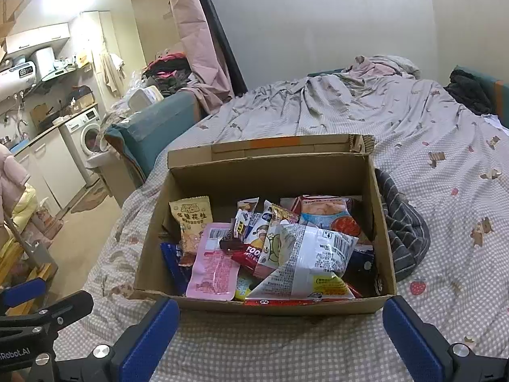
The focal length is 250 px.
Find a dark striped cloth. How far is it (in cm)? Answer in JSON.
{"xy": [405, 230], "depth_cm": 31.7}
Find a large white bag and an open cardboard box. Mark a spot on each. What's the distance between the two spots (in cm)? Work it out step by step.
Large white bag: at (311, 259), depth ≈ 21.3 cm
Open cardboard box: at (266, 172), depth ≈ 33.2 cm
Gap in the image plane ≈ 11.3 cm
Depth gap = 33.2 - 21.3 = 11.9 cm
Total distance = √(gap in the image plane² + depth gap²) = √(11.3² + 11.9²) = 16.4 cm
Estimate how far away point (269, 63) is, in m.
1.362
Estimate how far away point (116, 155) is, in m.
0.765
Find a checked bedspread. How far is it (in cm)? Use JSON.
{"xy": [472, 218], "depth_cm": 32.9}
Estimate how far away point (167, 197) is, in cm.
32.3
